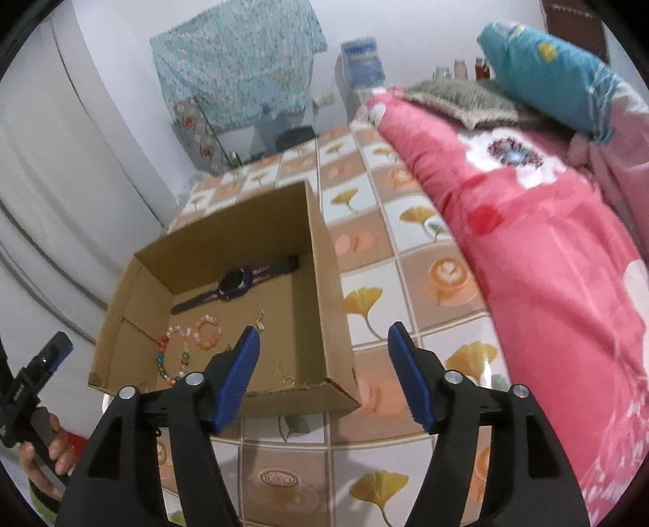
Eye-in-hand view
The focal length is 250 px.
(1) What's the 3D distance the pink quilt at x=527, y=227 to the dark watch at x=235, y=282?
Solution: 0.381 metres
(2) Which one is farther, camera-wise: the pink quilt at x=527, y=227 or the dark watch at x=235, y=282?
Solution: the dark watch
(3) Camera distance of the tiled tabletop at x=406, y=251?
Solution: 0.282 metres
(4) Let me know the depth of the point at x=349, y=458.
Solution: 0.174 metres
